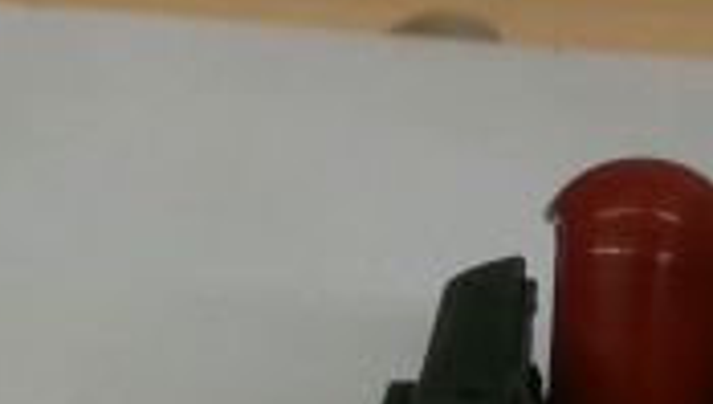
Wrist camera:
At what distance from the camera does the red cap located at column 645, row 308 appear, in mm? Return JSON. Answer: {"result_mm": 79}
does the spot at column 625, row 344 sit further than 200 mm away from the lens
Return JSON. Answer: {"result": false}
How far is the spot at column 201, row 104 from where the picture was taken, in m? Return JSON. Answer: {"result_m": 0.317}
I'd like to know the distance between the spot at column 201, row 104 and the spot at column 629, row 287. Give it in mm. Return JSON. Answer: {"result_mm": 253}
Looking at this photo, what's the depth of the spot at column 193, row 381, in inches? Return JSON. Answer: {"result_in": 9.7}
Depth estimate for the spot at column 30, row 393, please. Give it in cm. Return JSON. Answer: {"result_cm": 25.5}
